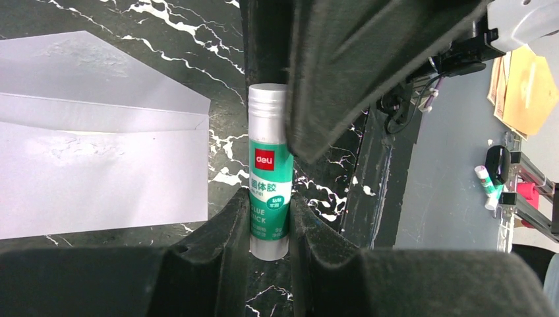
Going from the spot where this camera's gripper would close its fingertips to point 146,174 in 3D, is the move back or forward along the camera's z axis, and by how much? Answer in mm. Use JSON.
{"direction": "forward", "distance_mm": 116}

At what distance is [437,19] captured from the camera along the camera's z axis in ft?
0.29

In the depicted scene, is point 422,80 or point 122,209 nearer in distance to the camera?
point 122,209

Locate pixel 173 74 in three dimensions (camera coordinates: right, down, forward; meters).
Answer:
(-0.102, -0.087, 0.286)

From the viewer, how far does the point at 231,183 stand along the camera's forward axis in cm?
31.3

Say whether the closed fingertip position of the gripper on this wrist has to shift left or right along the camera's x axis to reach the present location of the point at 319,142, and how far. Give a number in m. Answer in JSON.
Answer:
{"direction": "right", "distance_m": 0.017}

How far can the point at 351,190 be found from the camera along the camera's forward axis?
41.2 centimetres

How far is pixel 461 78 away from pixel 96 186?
688mm

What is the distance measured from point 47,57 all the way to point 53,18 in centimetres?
4.7

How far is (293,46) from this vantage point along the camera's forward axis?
0.279 feet

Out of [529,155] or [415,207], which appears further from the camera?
[529,155]

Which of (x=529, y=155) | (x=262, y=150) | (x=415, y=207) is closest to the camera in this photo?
(x=262, y=150)

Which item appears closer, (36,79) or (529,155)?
(36,79)

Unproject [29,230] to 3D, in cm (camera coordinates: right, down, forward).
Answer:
(-19.1, 5.4, 22.0)

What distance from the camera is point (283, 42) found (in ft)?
0.40

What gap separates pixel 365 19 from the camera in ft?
0.27

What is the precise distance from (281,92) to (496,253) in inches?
3.43

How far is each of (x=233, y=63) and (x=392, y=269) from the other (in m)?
0.32

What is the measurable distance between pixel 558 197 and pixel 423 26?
3.325ft

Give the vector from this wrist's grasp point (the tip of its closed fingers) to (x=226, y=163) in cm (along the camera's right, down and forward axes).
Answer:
(-5.0, -1.5, 16.2)

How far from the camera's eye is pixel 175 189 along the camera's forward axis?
279 millimetres

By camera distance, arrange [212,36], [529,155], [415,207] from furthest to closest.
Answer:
1. [529,155]
2. [415,207]
3. [212,36]

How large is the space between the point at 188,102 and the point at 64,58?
105mm

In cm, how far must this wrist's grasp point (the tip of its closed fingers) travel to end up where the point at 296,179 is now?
21.3

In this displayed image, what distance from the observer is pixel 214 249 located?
2.92 inches

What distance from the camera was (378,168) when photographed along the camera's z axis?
0.45m

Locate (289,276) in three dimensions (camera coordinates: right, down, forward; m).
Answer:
(0.019, 0.140, 0.347)
